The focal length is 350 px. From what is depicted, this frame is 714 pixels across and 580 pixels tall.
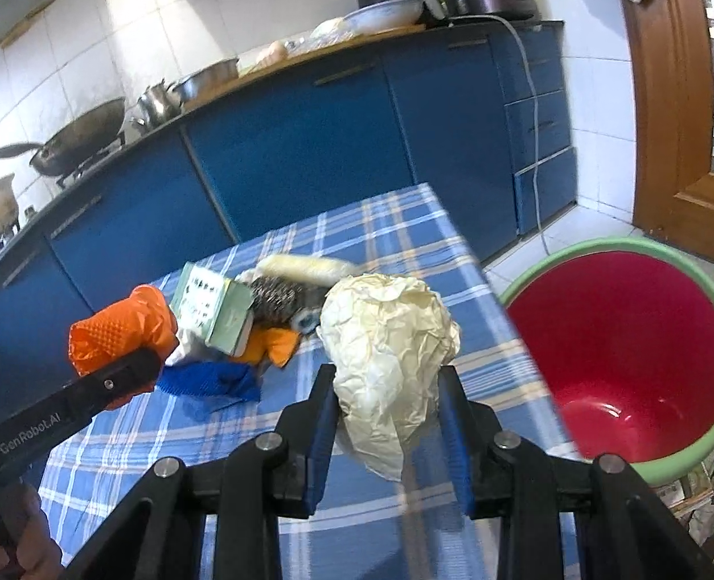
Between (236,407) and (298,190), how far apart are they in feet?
1.885

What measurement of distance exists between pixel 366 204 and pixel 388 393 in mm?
423

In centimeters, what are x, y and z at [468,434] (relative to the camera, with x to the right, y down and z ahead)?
(2.7, 3.5, 7.7)

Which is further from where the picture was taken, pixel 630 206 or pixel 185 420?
pixel 630 206

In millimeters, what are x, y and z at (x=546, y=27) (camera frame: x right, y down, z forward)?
(626, -908, 812)

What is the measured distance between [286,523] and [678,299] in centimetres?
38.3

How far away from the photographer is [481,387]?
20.4 cm

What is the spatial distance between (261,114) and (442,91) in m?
0.469

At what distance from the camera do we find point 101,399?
0.130m

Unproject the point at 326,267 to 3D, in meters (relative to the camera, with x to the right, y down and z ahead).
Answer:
(-0.027, -0.020, 0.304)

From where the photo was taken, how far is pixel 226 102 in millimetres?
592

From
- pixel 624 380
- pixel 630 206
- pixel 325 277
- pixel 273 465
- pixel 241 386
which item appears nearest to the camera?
pixel 273 465

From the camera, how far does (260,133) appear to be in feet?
2.141

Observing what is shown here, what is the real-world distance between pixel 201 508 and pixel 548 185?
4.457 feet

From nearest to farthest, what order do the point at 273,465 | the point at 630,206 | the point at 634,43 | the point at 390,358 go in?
the point at 273,465 → the point at 390,358 → the point at 634,43 → the point at 630,206

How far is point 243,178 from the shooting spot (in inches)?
26.76

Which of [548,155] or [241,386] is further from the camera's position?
[548,155]

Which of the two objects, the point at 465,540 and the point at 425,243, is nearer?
the point at 465,540

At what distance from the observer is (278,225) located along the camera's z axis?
76.0 cm

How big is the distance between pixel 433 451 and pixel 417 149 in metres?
0.797

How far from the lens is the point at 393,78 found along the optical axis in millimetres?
718

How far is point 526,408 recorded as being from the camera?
0.590ft

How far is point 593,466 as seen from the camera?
6.1 cm
